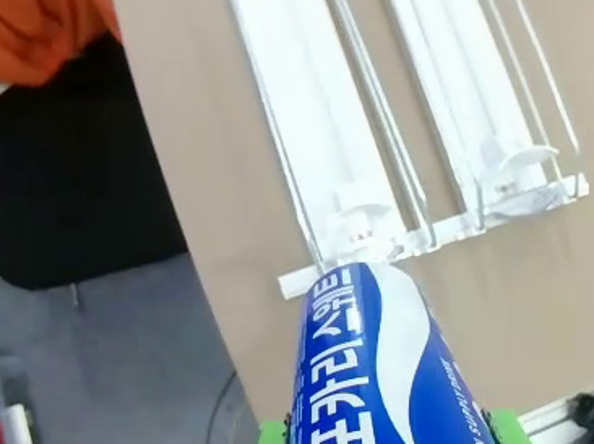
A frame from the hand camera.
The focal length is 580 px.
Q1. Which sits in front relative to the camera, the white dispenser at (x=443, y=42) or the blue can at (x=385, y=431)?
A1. the blue can

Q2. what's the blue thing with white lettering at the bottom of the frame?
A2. It's a drink can or bottle with Korean text on it.

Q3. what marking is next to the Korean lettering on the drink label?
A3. a white wavy stripe

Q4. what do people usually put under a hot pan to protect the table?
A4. a trivet

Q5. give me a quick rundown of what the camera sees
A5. A blue drink container is held by green-tipped gripper fingers near two white rack lanes with metal rails on a tan tabletop, with a dark seat and grey floor off to the left.

